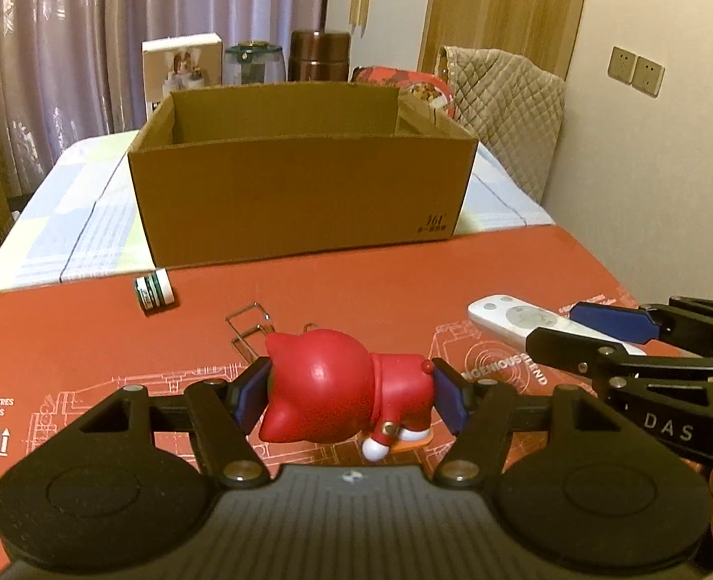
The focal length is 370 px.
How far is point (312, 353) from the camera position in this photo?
0.408 feet

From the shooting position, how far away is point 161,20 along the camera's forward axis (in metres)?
0.97

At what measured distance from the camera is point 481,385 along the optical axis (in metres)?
0.10

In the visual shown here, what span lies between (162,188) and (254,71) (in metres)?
0.36

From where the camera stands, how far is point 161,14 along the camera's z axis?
95.0 centimetres

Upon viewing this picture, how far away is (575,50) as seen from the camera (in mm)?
750

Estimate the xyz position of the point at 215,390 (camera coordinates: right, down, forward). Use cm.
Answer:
(-4.0, 2.9, 9.8)

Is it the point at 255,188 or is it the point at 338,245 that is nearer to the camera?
the point at 255,188

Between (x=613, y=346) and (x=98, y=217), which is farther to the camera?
(x=98, y=217)

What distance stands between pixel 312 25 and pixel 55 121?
1155 mm

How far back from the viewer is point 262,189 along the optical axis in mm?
309

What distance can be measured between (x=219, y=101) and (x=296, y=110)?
0.349ft

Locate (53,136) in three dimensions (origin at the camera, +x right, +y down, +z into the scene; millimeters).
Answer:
(-1292, -637, 1070)

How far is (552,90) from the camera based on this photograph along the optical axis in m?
0.76

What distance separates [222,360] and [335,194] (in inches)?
7.06

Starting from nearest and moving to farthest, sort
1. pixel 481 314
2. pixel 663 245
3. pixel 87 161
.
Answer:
pixel 481 314 < pixel 87 161 < pixel 663 245

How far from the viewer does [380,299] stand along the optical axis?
344 mm
